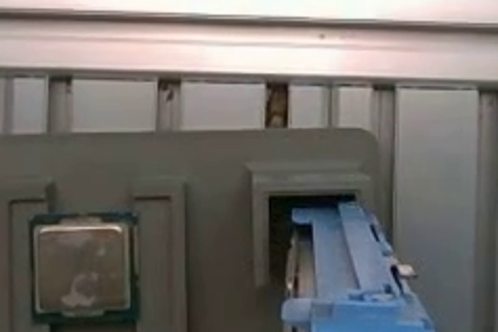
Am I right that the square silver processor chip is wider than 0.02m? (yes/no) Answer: Yes.
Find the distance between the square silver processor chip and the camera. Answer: 0.284m.
